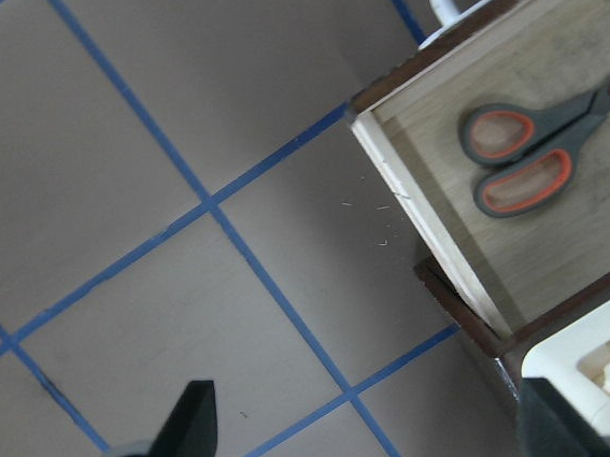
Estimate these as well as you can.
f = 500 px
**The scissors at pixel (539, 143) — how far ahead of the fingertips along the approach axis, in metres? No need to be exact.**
0.19

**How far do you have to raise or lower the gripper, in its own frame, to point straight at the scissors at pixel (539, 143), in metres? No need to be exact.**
up by 0.11

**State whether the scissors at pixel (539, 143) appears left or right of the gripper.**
right

